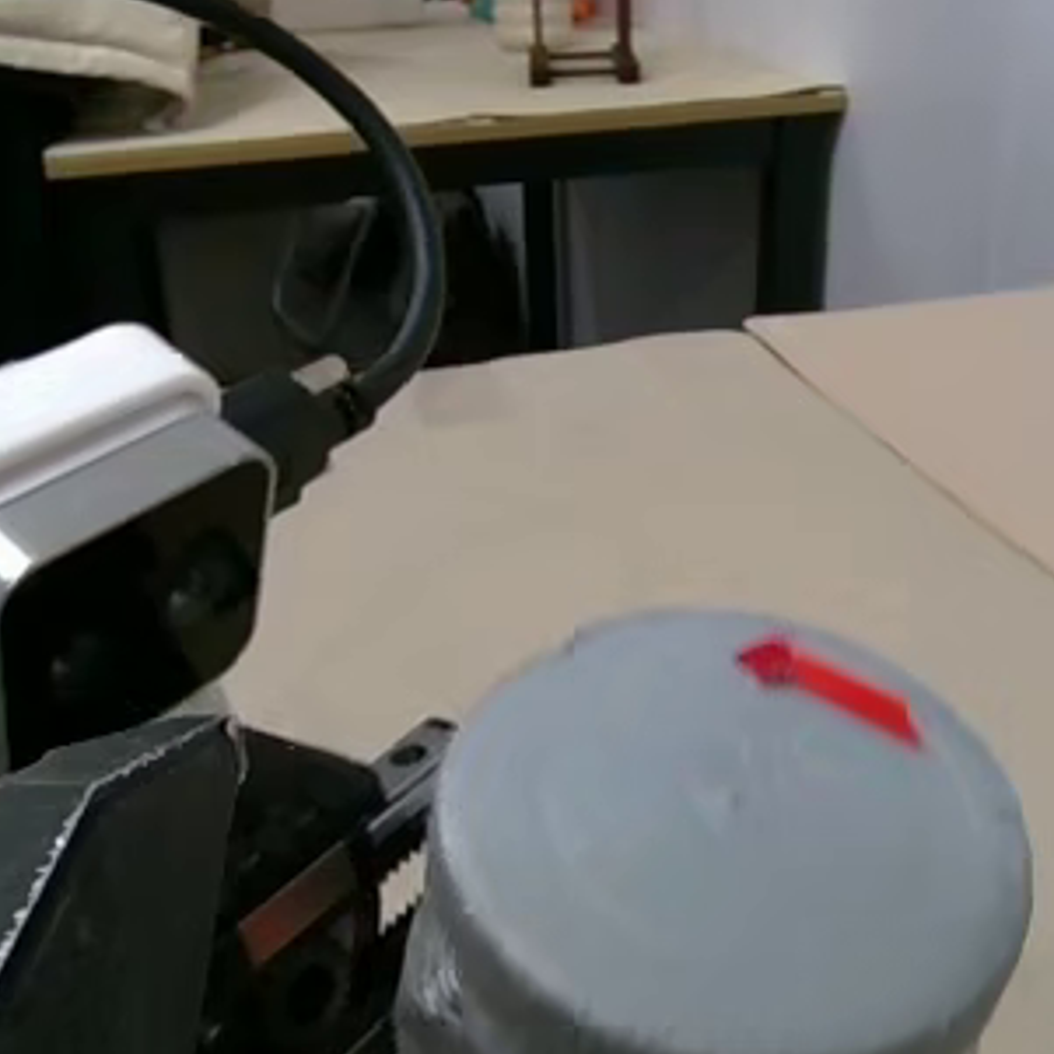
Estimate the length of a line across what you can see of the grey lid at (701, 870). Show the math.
Physical span ≈ 4.9 cm
Edge pixels: (432, 870), (1027, 870)
Span in the image = 1027 - 432 = 595 px
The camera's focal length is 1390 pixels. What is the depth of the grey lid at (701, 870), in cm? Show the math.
Depth = focal length · physical span / span in the image = 1390 · 4.9 / 595 = 11.4 cm
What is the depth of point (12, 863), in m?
0.07
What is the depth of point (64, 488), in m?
0.15
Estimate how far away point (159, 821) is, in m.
0.09
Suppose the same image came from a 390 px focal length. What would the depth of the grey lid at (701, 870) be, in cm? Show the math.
Depth = focal length · physical span / span in the image = 390 · 4.9 / 595 = 3.2 cm
